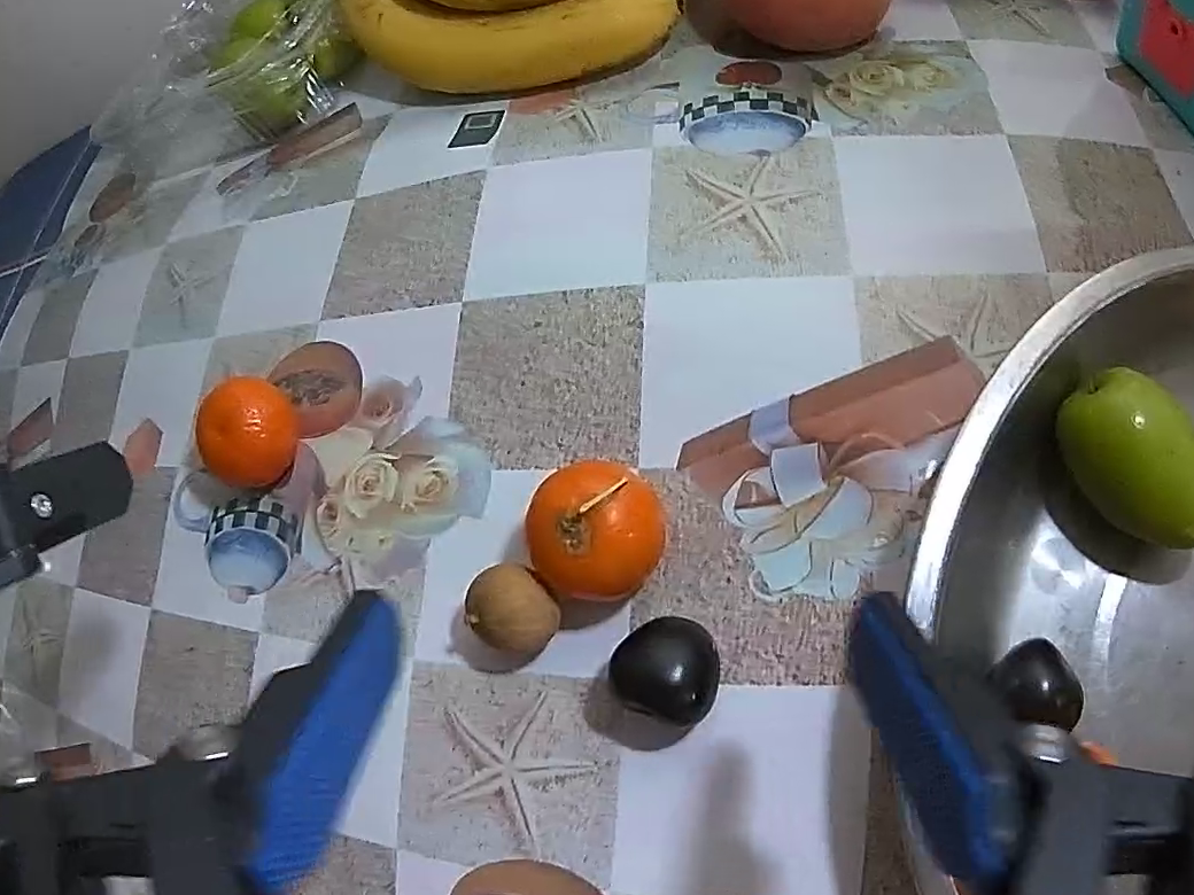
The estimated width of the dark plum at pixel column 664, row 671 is 2.7 centimetres.
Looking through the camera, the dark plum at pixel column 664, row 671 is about 16.1 centimetres away.
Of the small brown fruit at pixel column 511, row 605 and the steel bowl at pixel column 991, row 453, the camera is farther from the small brown fruit.
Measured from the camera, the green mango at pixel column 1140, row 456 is 14.0 centimetres away.
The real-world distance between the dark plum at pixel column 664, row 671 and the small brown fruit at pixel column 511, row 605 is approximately 4.3 centimetres.
